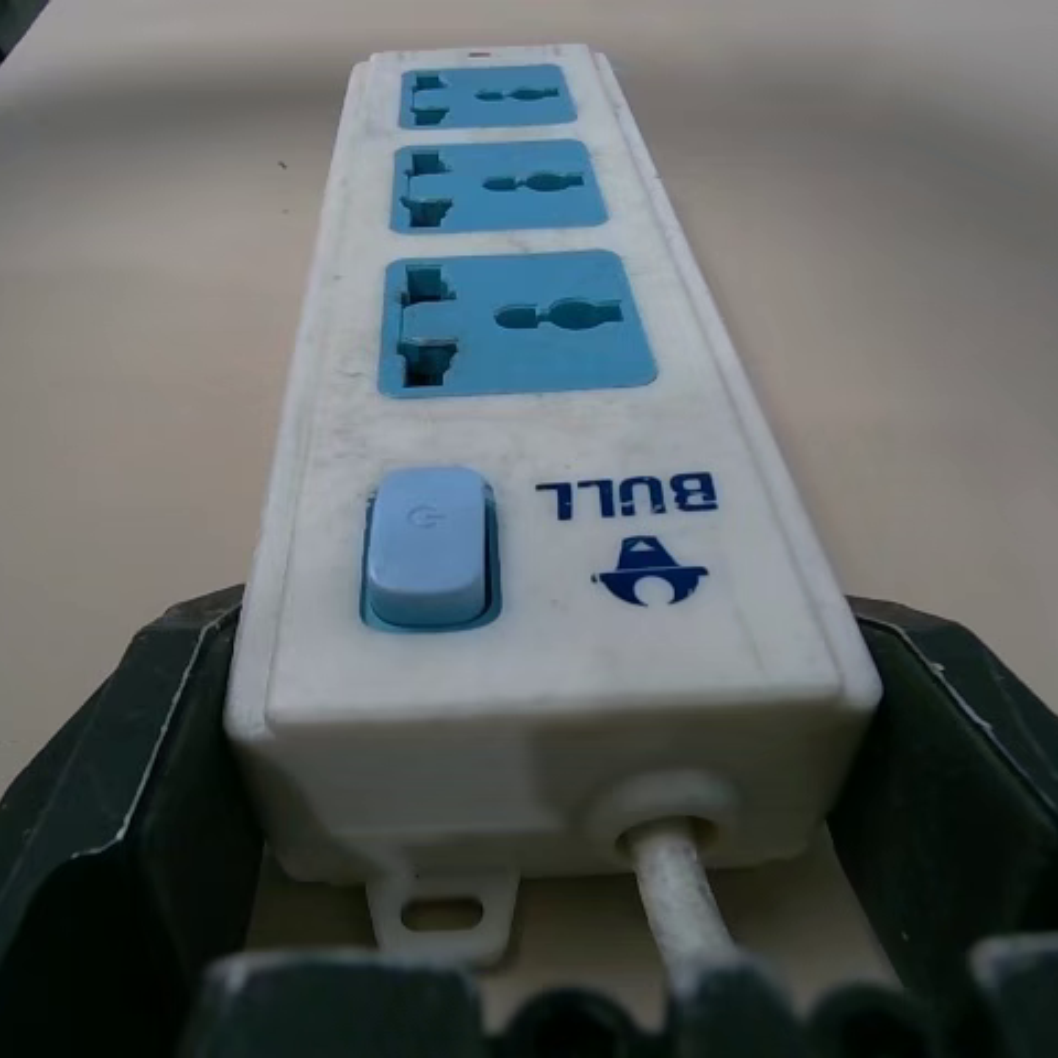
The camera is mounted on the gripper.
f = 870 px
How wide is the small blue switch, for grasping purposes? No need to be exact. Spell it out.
Eleven millimetres
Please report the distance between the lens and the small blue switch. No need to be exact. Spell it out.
Seventy-eight millimetres
